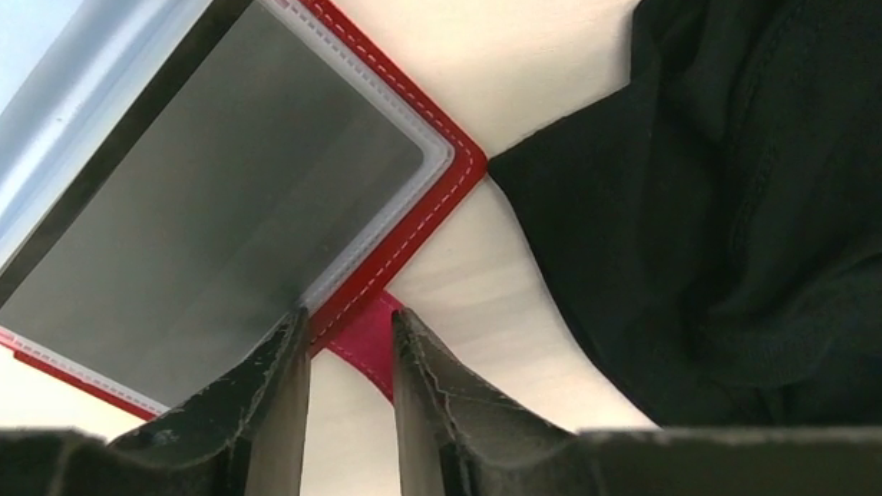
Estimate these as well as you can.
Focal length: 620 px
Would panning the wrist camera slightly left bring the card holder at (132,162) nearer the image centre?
yes
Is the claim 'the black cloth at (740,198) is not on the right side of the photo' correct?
no
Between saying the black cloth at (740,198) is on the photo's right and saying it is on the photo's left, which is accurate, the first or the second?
the first
